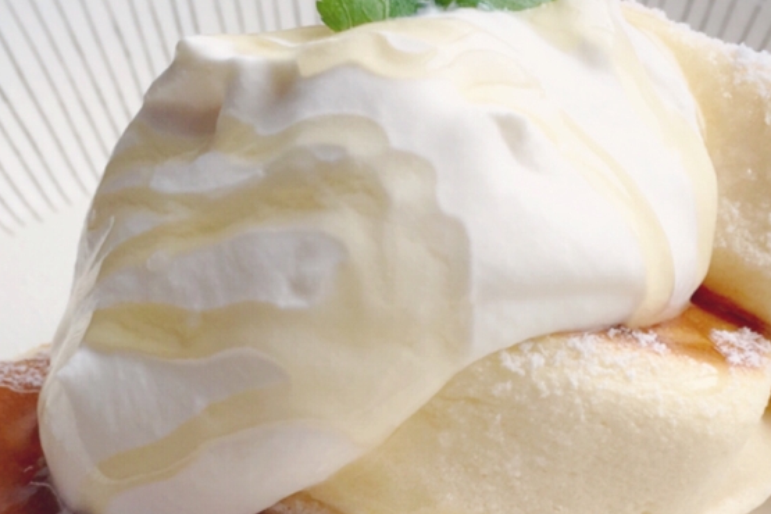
Comparing the point at (425, 477) and the point at (68, 191), the more distant object is the point at (68, 191).
The distance separating the fluffy pancake near (574, 479) and the point at (103, 479) is roughly 2.6 inches.
The z-distance from the camera to the fluffy pancake near (574, 479) is 9.6 inches.
From the viewpoint of this photo, the point at (103, 479) is 9.7 inches away.
From where the picture was taken, the cream swirl is about 9.1 inches away.
In this image, the depth of the point at (456, 314) is roughly 9.2 inches.
